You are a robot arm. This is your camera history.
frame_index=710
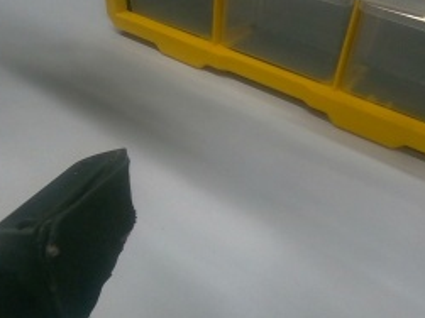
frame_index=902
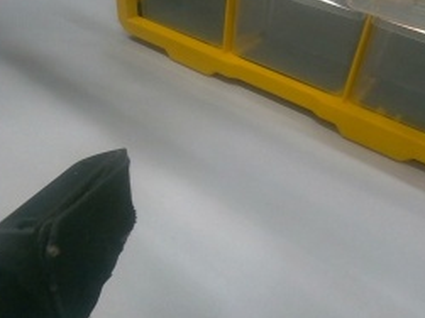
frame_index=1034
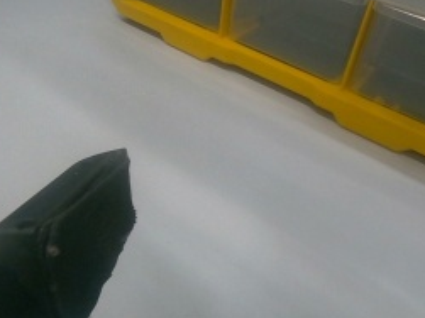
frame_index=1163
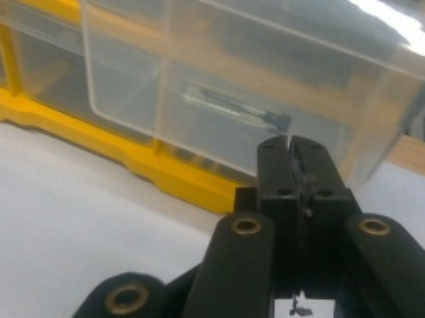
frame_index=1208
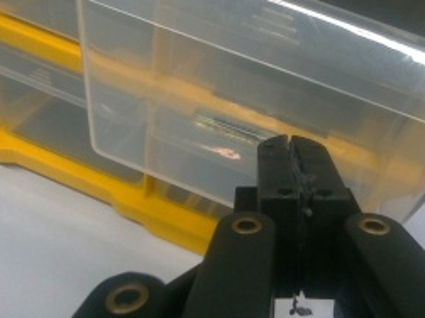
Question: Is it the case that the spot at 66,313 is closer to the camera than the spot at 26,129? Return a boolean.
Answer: true

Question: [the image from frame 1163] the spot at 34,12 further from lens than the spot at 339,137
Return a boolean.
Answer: true

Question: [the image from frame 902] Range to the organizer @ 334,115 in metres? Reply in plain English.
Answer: It's roughly 0.288 meters from the lens.

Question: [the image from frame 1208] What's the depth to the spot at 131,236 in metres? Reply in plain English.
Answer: I'd estimate 0.260 meters.

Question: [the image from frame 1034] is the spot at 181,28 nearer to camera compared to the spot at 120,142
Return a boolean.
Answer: false

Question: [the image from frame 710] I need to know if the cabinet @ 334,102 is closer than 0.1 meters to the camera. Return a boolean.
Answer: false

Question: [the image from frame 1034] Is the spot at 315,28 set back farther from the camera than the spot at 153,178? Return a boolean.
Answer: true

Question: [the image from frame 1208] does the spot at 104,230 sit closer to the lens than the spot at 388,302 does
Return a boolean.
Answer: false

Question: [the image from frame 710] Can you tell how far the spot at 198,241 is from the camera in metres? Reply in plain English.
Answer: It's roughly 0.204 meters from the lens.

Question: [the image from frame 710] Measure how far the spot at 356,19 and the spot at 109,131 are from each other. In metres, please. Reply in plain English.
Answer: Straight line: 0.194 meters.

